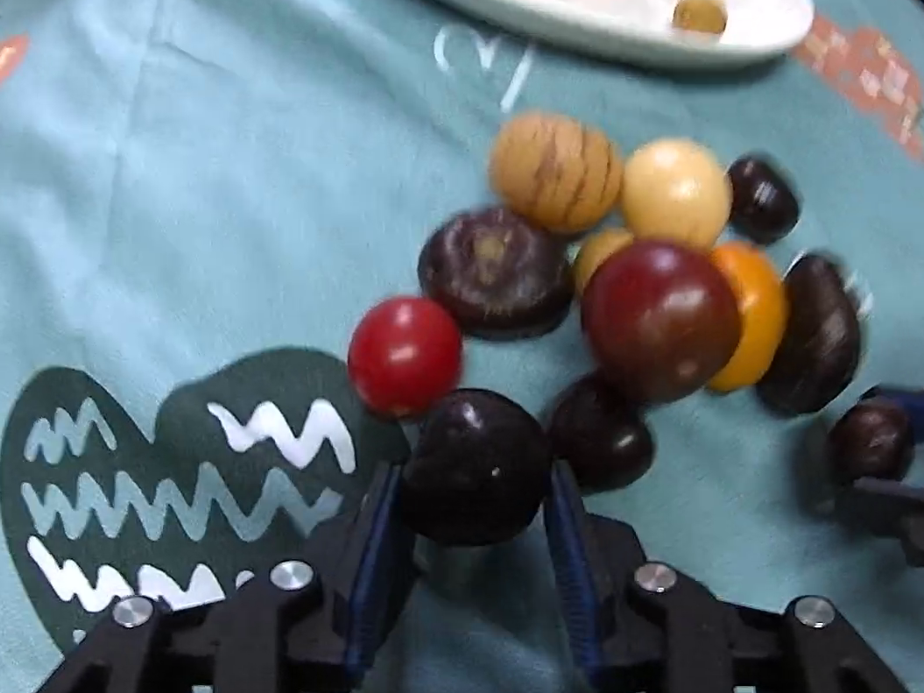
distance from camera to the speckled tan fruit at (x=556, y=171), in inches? 5.7 inches
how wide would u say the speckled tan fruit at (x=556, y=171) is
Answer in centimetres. 4.0 centimetres
